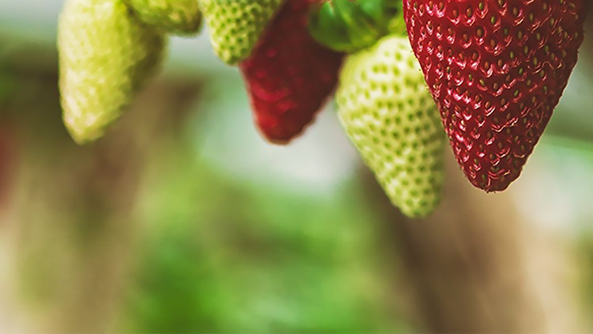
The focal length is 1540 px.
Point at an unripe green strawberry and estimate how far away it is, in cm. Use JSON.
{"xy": [394, 124], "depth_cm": 28.4}
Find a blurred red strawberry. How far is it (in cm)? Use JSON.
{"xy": [294, 49], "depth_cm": 30.9}
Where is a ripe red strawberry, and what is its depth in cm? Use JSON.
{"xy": [495, 16], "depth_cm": 24.4}
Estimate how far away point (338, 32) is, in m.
0.291
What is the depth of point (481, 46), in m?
0.245
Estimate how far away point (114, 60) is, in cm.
31.7
